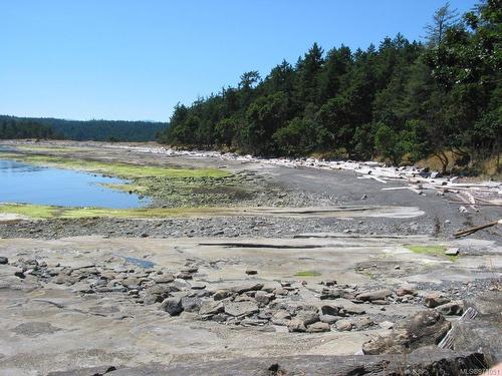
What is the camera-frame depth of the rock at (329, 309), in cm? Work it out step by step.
Edges: (320, 309), (339, 311)
True size parallel to the image plane ≈ 35.5 cm
Apparent size = √((339 − 320)² + (311 − 309)²) = 19 px
Focal length ≈ 480 px
Distance from the camera = focal length × true size ÷ apparent size = 480 × 35.5 ÷ 19 = 896.8 cm
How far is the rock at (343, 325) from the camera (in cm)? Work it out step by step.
Edges: (334, 325), (353, 324)
True size parallel to the image plane ≈ 30.9 cm
Apparent size = √((353 − 334)² + (325 − 324)²) = 19 px
Distance from the camera = focal length × true size ÷ apparent size = 480 × 30.9 ÷ 19 = 780.6 cm
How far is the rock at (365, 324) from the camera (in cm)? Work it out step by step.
Edges: (353, 328), (373, 321)
True size parallel to the image plane ≈ 35.5 cm
Apparent size = √((373 − 353)² + (328 − 321)²) = 21 px
Distance from the camera = focal length × true size ÷ apparent size = 480 × 35.5 ÷ 21 = 811.4 cm
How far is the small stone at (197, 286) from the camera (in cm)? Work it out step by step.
Edges: (190, 285), (206, 285)
True size parallel to the image plane ≈ 37.1 cm
Apparent size = 206 − 190 = 16 px
Distance from the camera = focal length × true size ÷ apparent size = 480 × 37.1 ÷ 16 = 1113.0 cm
